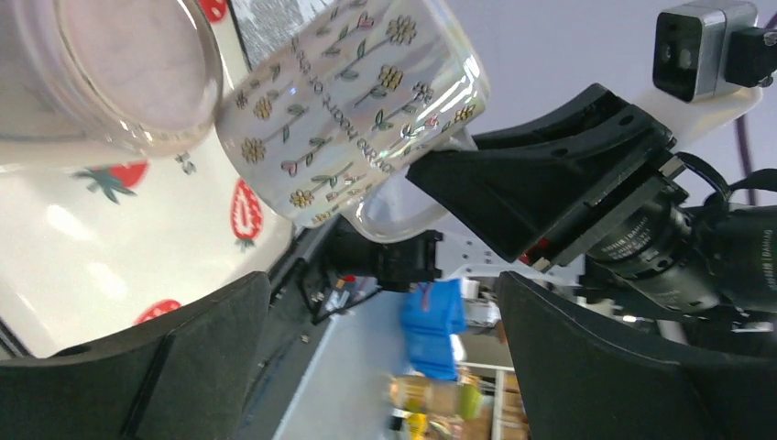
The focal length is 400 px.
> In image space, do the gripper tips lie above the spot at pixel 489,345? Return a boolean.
True.
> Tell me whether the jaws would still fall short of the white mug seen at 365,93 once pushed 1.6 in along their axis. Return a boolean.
True
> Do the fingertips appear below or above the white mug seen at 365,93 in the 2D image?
Below.
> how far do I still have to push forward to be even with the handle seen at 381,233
Roughly 0.06 m.
